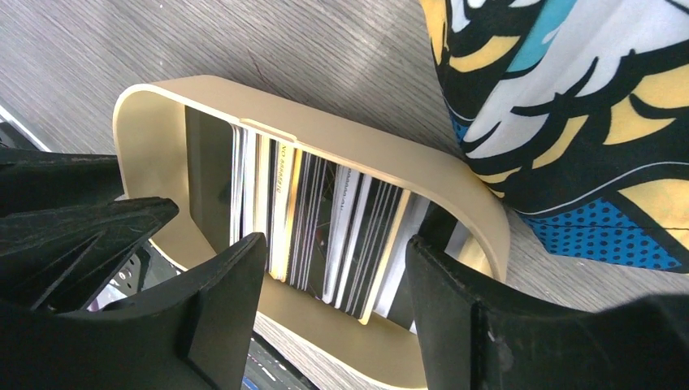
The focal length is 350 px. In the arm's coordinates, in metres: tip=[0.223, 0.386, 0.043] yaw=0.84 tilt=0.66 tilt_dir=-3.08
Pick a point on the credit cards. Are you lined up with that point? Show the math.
Credit cards: pixel (341, 219)
Where the gripper would land if lowered vertically: (341, 234)
Offset right in the picture ≈ 0.000 m
Offset up in the picture ≈ 0.008 m
Picture right, in the arm's axes = (cos(yaw), sin(yaw)) = (cos(0.84), sin(0.84)) = (0.667, 0.745)
Picture up, in the arm's axes = (-sin(yaw), cos(yaw)) = (-0.745, 0.667)
Move = offset right * picture right + offset up * picture up = 0.000 * (0.667, 0.745) + 0.008 * (-0.745, 0.667) = (-0.006, 0.005) m
Target = tip + move = (0.223, 0.386) + (-0.006, 0.005) = (0.217, 0.391) m
Distance to move = sqrt((-0.006)^2 + 0.005^2) = 0.008 m
Lined up (within 0.02 m)? 0.008 < 0.02, so yes
